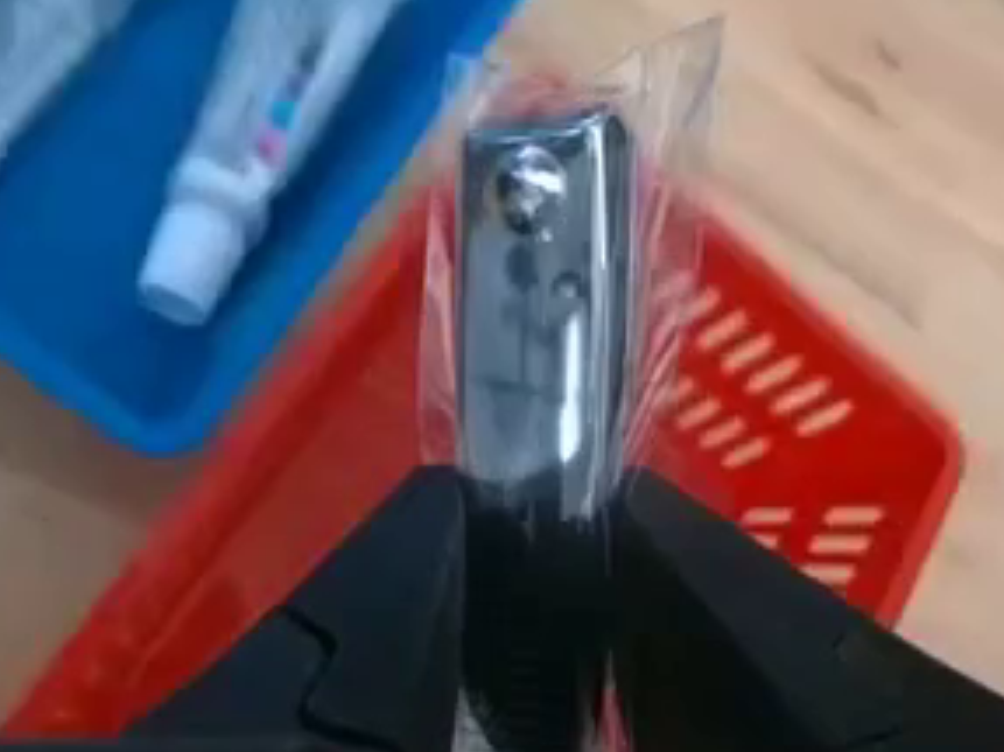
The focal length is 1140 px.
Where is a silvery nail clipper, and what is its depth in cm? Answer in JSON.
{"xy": [543, 323], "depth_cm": 9.5}
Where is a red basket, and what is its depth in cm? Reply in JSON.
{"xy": [799, 438], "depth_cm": 23.8}
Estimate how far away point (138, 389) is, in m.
0.222
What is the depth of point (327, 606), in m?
0.074
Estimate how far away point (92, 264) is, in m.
0.225
